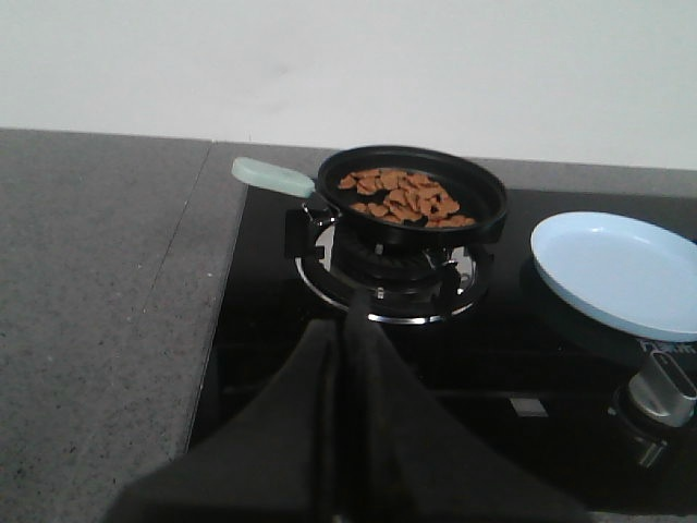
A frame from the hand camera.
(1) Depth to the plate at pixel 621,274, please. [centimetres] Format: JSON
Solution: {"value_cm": 52}
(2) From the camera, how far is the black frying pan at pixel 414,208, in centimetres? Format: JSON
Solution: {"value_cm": 45}
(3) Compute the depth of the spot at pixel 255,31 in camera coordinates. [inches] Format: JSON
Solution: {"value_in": 25}
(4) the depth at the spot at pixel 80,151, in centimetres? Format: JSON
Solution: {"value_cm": 65}
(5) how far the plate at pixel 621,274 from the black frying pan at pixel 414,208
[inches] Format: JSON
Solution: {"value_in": 9}
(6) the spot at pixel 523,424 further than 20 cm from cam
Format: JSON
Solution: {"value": true}
